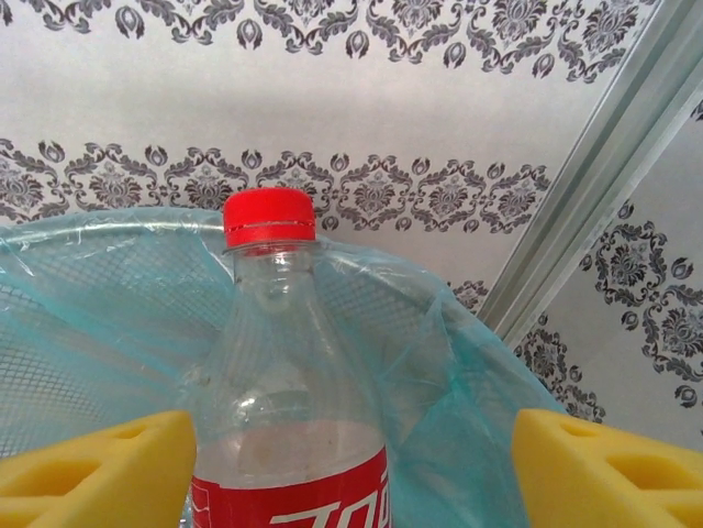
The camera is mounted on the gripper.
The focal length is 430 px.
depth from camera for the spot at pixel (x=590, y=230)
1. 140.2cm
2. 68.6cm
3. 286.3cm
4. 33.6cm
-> 4.
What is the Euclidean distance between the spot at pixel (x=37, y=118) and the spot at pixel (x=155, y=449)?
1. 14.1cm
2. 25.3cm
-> 2.
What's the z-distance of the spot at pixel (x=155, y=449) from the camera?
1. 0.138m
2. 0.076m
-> 2.
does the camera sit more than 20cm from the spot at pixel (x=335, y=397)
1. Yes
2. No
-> 2.
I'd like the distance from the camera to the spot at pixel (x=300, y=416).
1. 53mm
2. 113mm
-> 2.
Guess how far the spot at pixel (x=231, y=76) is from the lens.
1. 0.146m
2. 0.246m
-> 2.
